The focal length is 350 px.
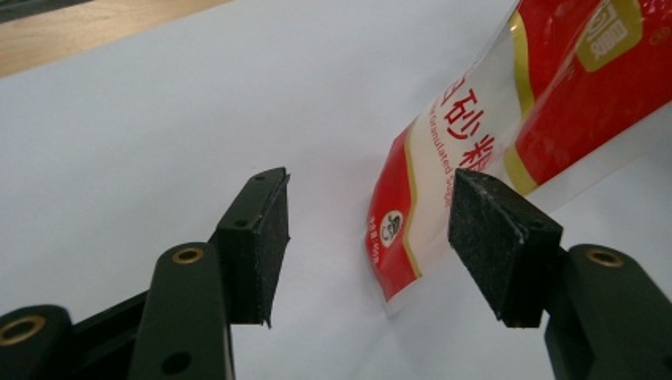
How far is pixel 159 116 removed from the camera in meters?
0.250

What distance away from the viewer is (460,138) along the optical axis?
6.25 inches

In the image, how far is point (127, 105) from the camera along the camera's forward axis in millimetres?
249

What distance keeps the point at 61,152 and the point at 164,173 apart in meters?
0.064

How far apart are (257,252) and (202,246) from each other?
0.040ft

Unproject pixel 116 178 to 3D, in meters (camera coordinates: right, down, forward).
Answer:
(-0.142, -0.008, 0.220)

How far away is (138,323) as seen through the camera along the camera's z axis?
0.069 m

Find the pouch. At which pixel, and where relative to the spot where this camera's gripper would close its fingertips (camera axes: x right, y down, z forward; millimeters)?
(477, 151), offset (52, -19, 38)

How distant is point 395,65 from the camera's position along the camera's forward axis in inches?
13.48

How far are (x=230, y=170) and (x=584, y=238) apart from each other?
0.962 ft

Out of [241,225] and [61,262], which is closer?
[241,225]

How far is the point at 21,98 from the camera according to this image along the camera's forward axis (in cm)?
23.2

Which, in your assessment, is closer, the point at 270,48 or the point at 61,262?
the point at 61,262

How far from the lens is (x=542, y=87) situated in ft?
0.404

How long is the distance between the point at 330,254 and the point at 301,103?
0.434ft

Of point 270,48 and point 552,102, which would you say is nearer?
point 552,102

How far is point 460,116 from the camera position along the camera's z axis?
16.0cm

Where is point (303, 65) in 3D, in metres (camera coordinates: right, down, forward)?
(-0.030, -0.113, 0.312)
